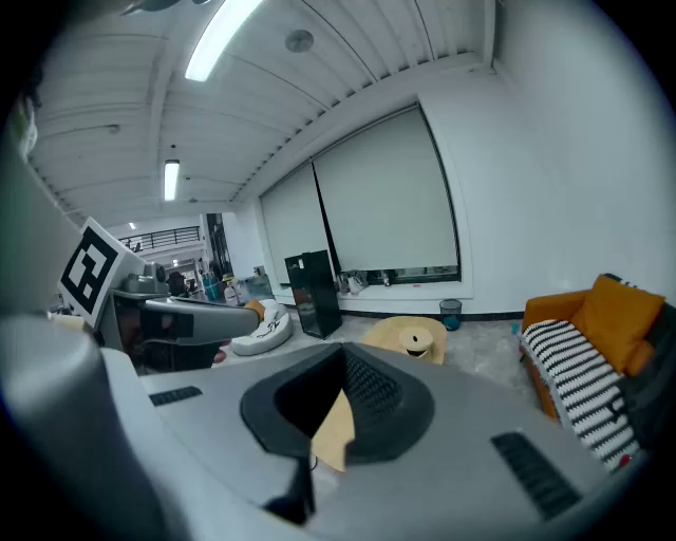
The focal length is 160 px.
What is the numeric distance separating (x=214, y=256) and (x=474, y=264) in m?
7.62

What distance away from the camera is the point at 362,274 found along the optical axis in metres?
2.25

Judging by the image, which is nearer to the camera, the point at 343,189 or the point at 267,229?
the point at 343,189

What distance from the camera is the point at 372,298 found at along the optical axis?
203.2cm

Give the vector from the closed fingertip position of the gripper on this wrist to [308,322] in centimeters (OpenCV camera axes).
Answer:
(-40.6, 66.0, 182.5)

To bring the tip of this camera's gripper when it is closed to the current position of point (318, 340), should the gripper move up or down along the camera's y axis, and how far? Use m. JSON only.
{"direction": "down", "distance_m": 0.855}

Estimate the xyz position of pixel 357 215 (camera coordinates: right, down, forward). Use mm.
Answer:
(223, -716, 2124)

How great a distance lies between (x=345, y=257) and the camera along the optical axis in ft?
7.88

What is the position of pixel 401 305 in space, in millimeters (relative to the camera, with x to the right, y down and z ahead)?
(729, 472, 1815)

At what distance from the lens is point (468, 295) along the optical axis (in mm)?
1365

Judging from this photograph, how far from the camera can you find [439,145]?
1213mm

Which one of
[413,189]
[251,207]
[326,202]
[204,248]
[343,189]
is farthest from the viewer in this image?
[204,248]

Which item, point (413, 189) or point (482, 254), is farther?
point (413, 189)

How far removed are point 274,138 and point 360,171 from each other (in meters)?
1.57

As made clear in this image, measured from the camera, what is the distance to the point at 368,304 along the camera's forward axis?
209.0 centimetres

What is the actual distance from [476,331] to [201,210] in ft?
18.30

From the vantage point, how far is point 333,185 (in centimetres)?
223.8

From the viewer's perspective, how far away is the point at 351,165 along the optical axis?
6.543 ft

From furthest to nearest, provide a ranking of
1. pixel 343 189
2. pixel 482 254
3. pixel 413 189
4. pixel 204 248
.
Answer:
pixel 204 248, pixel 343 189, pixel 413 189, pixel 482 254

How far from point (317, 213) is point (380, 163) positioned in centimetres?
125.3

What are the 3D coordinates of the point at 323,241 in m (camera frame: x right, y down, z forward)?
(-0.291, -0.419, 2.581)

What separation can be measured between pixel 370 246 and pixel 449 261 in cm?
100.3

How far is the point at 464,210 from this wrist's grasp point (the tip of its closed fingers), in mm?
1748

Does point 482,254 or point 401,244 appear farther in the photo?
point 401,244

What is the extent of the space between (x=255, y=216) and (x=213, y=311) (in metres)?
3.96

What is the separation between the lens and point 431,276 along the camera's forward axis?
1.90m

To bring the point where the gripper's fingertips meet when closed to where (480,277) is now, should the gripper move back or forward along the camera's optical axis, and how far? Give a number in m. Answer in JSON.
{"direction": "forward", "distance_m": 1.162}
